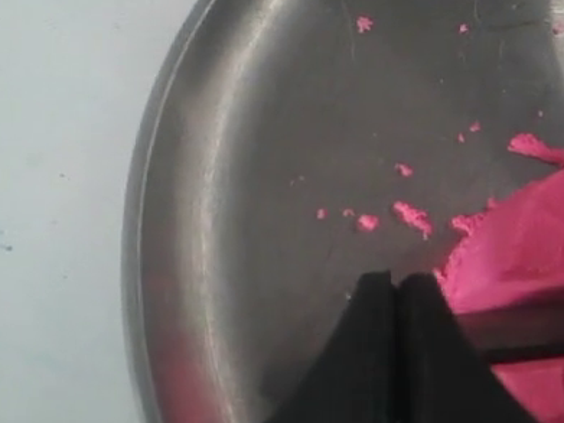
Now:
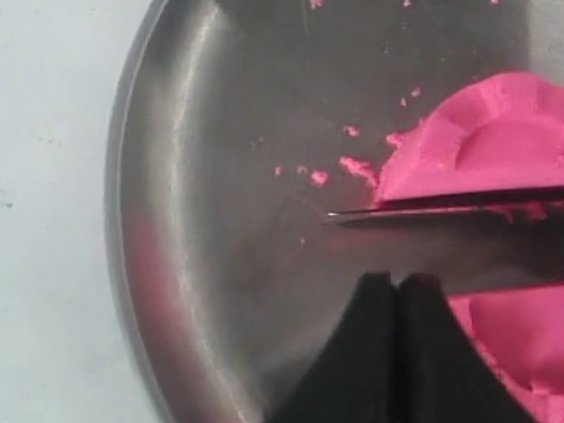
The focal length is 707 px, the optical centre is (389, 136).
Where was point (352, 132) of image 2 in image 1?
[405, 171]
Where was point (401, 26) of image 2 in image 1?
[458, 54]
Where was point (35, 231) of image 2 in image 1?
[39, 280]
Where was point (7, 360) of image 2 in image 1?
out of view
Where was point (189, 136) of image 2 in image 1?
[222, 171]
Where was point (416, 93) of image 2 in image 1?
[474, 128]
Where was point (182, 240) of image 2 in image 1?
[212, 293]
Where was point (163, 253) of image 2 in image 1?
[190, 309]
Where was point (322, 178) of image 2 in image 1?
[371, 223]
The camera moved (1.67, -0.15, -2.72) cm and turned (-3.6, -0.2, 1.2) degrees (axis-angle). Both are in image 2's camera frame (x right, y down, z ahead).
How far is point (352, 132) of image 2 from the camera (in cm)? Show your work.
In image 1: (405, 171)
Lens distortion: small
With the camera's turn undone = (405, 171) rotated by (3.6, 0.2, -1.2) degrees = (408, 126)
Disparity in x = 408 - 352 = 56 px
Pixels from centre = 408 - 389 = 19 px
Depth = (focal length * move right - pixels from centre * move ahead) / disparity = (707 * 1.67 - 19 * (-2.72)) / 56 = (1180.69 - (-51.68)) / 56 = 1232.37 / 56 = 22.0 cm
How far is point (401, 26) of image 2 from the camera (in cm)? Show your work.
In image 1: (458, 54)
Lens distortion: small
With the camera's turn undone = (458, 54) rotated by (3.6, 0.2, -1.2) degrees = (459, 7)
Disparity in x = 459 - 401 = 58 px
Pixels from centre = 459 - 389 = 70 px
Depth = (focal length * move right - pixels from centre * move ahead) / disparity = (707 * 1.67 - 70 * (-2.72)) / 58 = (1180.69 - (-190.4)) / 58 = 1371.09 / 58 = 23.6 cm
